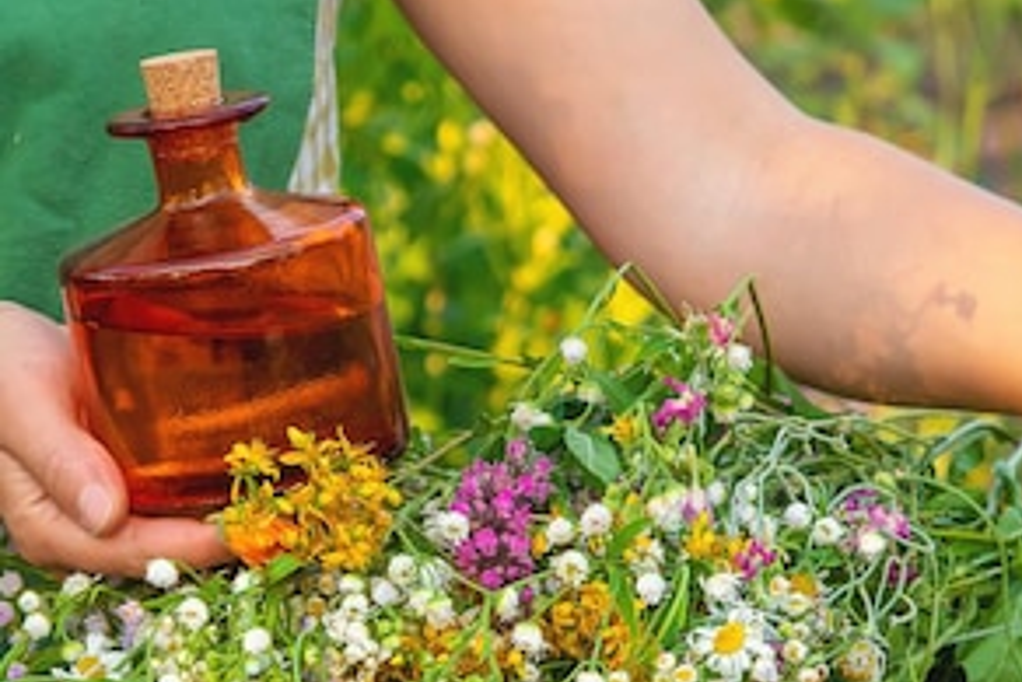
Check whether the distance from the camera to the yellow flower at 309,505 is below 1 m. no
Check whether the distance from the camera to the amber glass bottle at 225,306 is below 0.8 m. no
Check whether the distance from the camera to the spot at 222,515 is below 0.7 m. no
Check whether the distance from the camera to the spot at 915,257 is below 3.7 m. yes
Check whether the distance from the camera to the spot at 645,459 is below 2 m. yes
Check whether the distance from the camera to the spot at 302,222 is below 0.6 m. no
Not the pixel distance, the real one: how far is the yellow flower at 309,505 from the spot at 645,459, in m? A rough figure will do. 0.1
